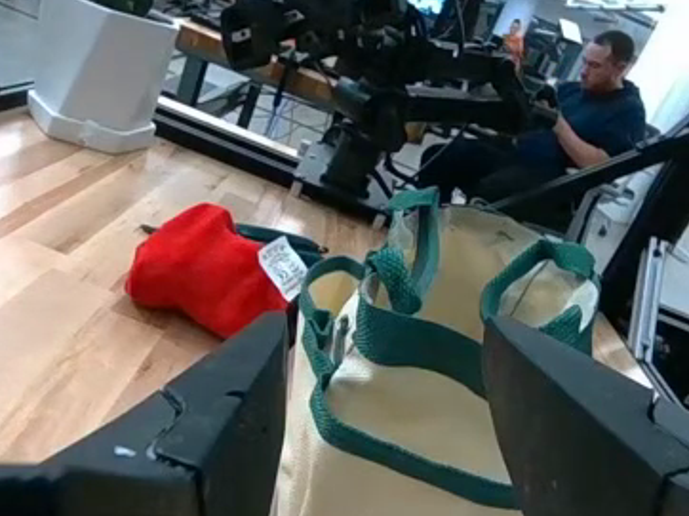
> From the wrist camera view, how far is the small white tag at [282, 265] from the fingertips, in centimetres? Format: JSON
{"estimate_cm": 28.5}
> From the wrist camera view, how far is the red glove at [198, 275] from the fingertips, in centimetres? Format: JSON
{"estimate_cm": 30.3}
